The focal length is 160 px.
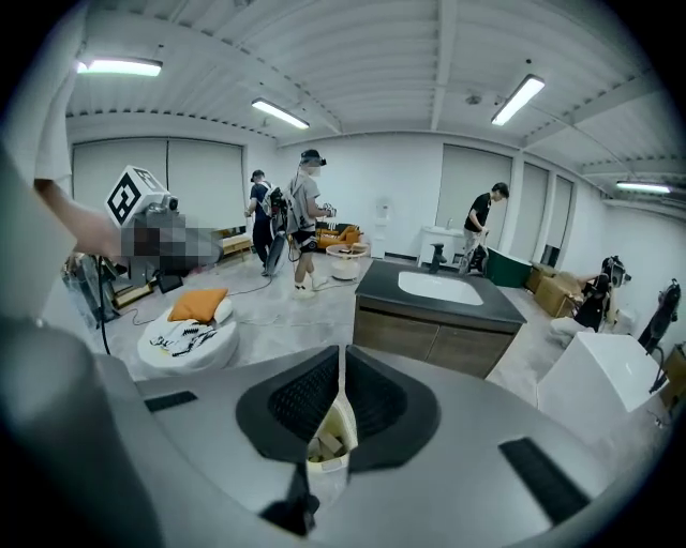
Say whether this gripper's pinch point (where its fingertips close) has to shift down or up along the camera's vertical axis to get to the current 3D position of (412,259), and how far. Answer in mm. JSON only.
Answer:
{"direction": "up", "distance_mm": 319}

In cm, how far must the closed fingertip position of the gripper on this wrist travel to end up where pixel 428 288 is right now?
77.5

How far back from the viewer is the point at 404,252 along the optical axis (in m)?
3.473

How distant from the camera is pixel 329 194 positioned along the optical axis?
366.7cm

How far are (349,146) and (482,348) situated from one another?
13.331ft

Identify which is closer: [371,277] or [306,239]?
[371,277]

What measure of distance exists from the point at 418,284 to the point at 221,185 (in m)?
4.296

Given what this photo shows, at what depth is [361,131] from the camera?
278.2 cm

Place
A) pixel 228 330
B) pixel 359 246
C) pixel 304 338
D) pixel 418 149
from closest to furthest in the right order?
pixel 228 330 < pixel 304 338 < pixel 359 246 < pixel 418 149

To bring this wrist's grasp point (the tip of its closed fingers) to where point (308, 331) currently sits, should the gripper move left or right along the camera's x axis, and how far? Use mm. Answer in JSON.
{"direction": "left", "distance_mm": 345}

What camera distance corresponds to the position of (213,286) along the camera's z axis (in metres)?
2.116

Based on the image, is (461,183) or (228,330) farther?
(461,183)

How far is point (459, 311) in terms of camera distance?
0.568m

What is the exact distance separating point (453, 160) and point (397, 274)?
3357 millimetres

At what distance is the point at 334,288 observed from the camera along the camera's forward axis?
225.8cm

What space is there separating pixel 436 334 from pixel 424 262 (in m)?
2.761

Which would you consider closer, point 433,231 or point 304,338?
point 304,338

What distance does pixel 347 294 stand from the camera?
2103 millimetres

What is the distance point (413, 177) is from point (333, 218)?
79.27 inches

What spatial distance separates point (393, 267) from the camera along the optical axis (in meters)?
0.997

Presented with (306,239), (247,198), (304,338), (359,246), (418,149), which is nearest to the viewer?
(304,338)

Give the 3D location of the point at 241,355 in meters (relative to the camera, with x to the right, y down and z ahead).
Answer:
(-0.854, 0.700, 1.123)

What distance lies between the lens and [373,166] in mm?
3072

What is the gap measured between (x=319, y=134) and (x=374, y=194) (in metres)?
2.004

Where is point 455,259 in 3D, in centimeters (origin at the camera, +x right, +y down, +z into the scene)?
(208.1, -22.6, 273.2)

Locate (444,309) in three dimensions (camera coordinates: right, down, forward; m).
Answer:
(0.397, 0.154, 0.583)

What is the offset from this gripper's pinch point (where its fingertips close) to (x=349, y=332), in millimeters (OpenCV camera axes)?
(54, 527, 1380)
